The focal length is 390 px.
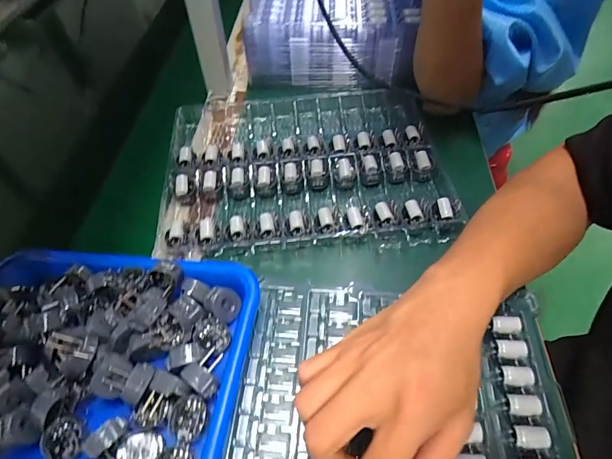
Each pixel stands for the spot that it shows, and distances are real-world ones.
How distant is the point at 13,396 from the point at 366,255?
0.966 feet

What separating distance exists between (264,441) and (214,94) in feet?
1.37

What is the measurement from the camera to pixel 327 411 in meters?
0.21

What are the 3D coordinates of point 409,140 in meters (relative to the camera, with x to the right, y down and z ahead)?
(0.114, -0.098, 0.431)

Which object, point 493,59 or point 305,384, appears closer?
point 305,384

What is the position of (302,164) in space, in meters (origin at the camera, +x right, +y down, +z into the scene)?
(-0.004, -0.069, 0.413)

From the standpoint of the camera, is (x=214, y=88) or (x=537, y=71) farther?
(x=214, y=88)

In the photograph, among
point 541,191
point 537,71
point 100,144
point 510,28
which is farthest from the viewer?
point 100,144

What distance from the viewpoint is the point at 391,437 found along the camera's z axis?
7.81 inches

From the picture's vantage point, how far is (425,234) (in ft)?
1.21

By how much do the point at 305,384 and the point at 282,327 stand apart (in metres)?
0.08

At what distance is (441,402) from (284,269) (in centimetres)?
19.7

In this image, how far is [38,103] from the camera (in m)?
0.99

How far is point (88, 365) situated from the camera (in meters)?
0.28

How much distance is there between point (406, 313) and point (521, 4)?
1.078 ft

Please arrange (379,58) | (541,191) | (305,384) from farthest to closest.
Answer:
(379,58)
(541,191)
(305,384)

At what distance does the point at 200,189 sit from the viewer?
1.318 feet

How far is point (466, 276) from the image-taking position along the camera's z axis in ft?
0.86

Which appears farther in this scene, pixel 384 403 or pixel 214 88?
pixel 214 88

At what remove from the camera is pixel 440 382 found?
20.6 centimetres

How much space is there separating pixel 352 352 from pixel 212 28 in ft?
1.26

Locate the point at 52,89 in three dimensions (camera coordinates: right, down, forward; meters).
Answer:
(-0.611, -0.338, 0.948)

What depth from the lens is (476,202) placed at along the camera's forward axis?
61.7 centimetres
